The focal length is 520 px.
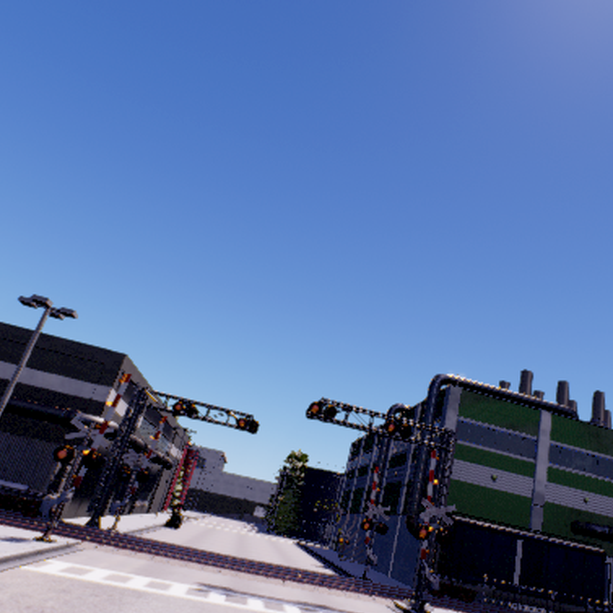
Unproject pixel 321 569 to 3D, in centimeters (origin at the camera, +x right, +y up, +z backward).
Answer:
(138, -2027, -3860)

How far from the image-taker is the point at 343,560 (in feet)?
163

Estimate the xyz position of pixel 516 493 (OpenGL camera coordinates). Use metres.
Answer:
(16.20, -14.59, -36.94)

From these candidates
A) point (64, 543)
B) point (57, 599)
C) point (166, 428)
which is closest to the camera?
point (57, 599)

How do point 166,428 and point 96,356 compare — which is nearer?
point 96,356

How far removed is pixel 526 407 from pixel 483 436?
15.0 feet

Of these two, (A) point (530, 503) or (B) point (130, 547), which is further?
(A) point (530, 503)

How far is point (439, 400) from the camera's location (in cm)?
4158

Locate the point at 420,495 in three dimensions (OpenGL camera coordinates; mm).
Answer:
(8663, -14303, -37003)

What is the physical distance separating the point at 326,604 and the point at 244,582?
13.4 ft

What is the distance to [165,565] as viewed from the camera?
2500 centimetres

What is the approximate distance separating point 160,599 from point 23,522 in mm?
14240

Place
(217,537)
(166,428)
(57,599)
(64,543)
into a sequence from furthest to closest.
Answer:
(166,428)
(217,537)
(64,543)
(57,599)

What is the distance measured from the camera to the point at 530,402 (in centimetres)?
4047

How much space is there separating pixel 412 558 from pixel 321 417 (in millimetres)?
18181

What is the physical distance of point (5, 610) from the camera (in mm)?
12583

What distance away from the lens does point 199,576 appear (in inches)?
921

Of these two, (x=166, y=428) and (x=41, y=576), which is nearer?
(x=41, y=576)

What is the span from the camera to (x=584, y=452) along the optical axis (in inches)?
1519

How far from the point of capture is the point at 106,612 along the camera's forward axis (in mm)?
14015

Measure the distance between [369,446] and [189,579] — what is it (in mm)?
44749

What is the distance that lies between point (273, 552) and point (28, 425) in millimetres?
23790

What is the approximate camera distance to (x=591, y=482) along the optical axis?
37.8 meters
